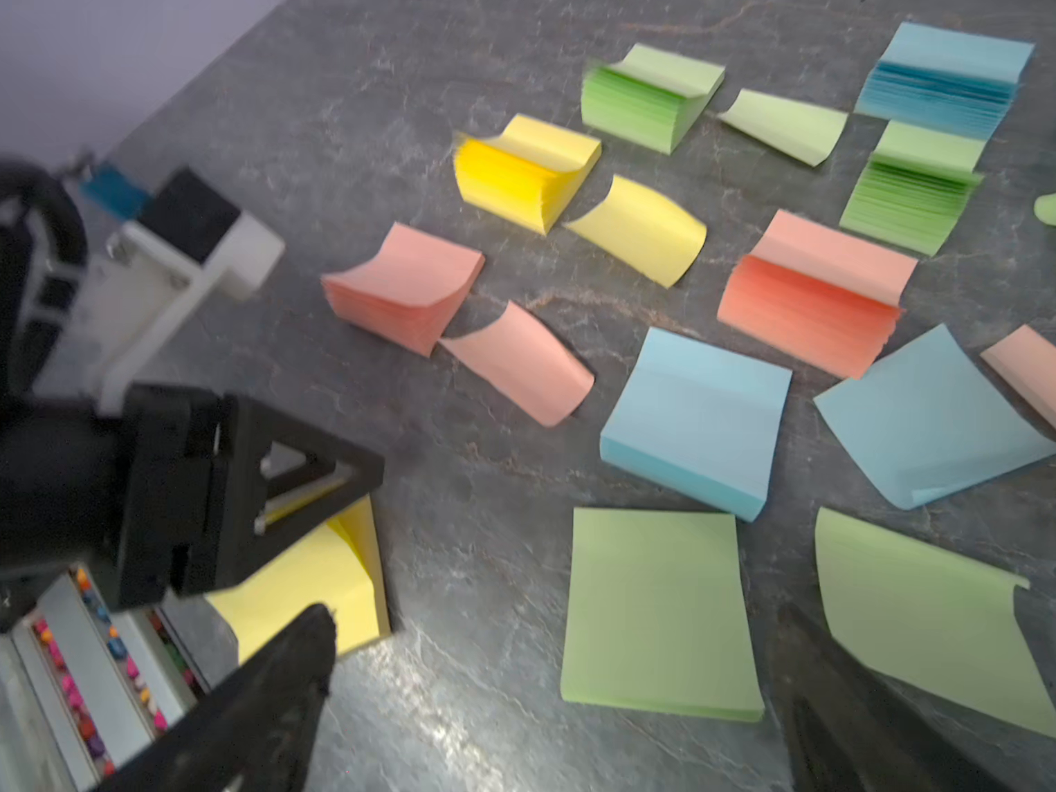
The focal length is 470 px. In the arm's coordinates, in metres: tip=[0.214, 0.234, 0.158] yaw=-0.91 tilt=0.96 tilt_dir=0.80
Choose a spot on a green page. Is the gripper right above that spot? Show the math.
Green page: pixel (920, 627)
Spot straight below the gripper: (604, 633)
Gap right in the picture: about 0.131 m
Gap up in the picture: about 0.003 m
Picture right, in the arm's axes = (cos(yaw), sin(yaw)) = (cos(-0.91), sin(-0.91)) = (0.614, -0.790)
Picture up, in the arm's axes = (-sin(yaw), cos(yaw)) = (0.790, 0.614)
Move = gap right * picture right + gap up * picture up = 0.131 * (0.614, -0.790) + 0.003 * (0.790, 0.614) = (0.083, -0.102) m
Goal = tip + move = (0.214, 0.234) + (0.083, -0.102) = (0.297, 0.132) m
Length of the move = sqrt(0.083^2 + (-0.102)^2) = 0.132 m
Lined up (within 0.02 m)? 0.132 >= 0.02, so no
